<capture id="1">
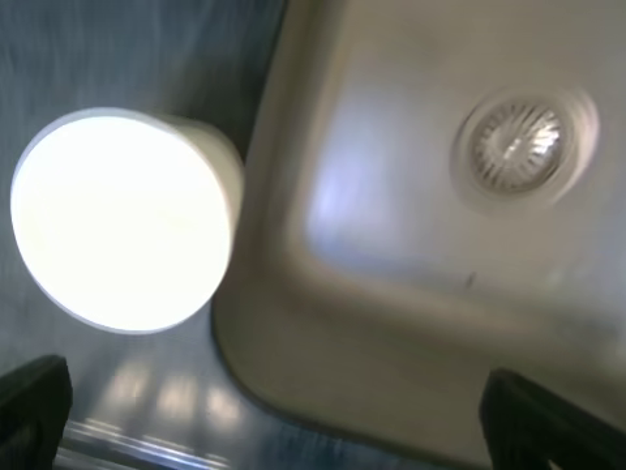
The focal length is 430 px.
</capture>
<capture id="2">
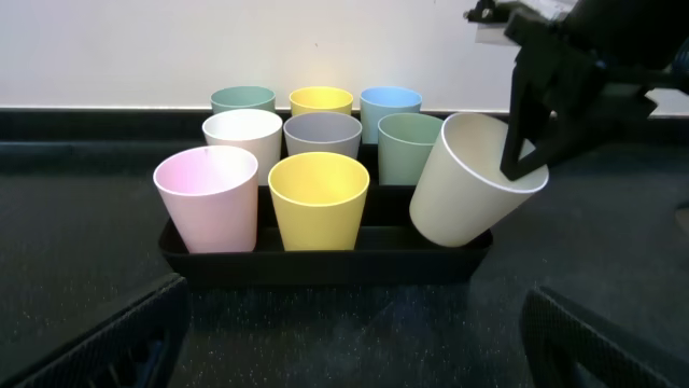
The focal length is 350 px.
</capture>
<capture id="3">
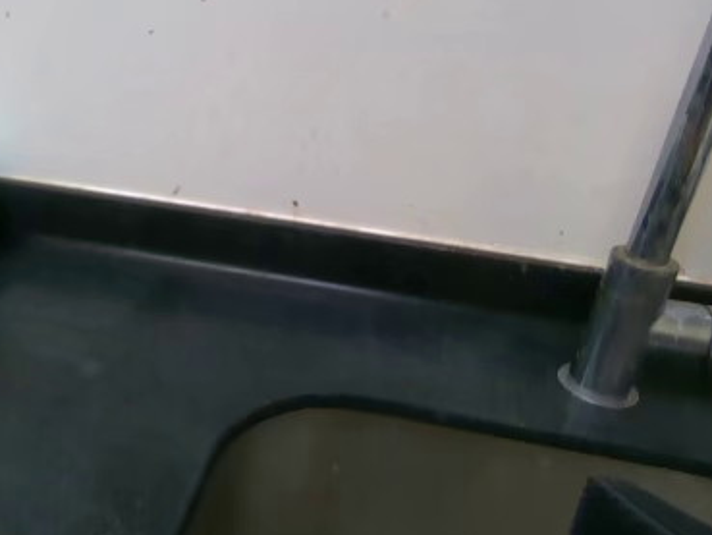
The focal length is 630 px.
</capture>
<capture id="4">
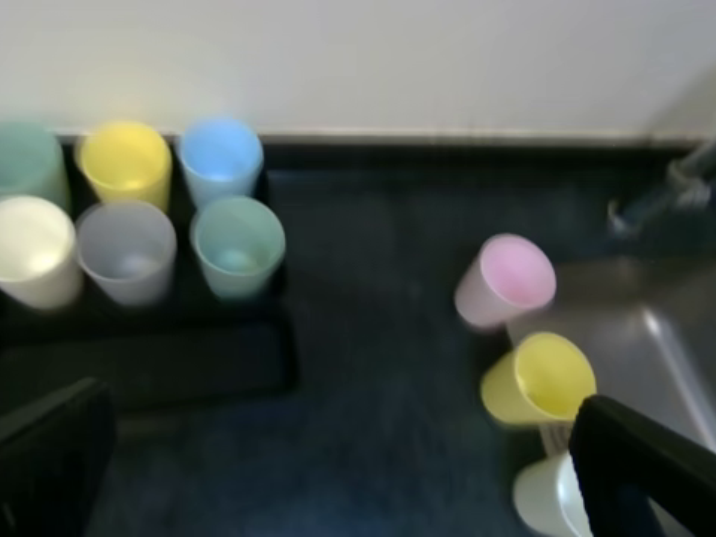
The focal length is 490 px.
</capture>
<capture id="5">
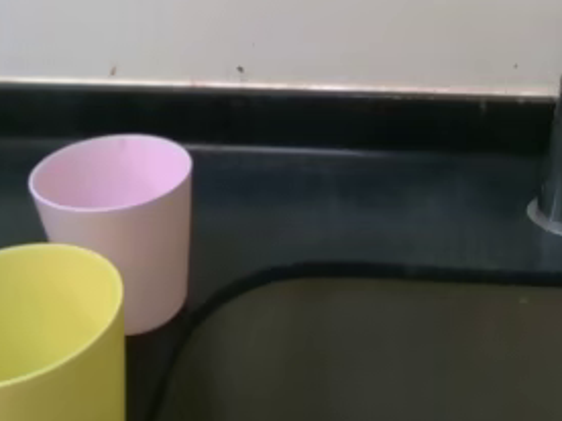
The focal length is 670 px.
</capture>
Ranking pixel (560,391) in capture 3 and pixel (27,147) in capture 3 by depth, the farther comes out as pixel (27,147) in capture 3.
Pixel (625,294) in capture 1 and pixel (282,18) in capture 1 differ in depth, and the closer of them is pixel (282,18) in capture 1.
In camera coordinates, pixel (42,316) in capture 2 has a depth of 25.4 cm.
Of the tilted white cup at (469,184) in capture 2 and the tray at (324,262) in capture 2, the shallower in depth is the tilted white cup.
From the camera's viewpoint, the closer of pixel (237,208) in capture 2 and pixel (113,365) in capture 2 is pixel (113,365) in capture 2.
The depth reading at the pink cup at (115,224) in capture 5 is 29.7 cm.
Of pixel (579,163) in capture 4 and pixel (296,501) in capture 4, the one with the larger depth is pixel (579,163) in capture 4.
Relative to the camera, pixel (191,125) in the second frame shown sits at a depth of 47.1 cm.
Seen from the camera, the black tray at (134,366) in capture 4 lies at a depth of 41.0 cm.
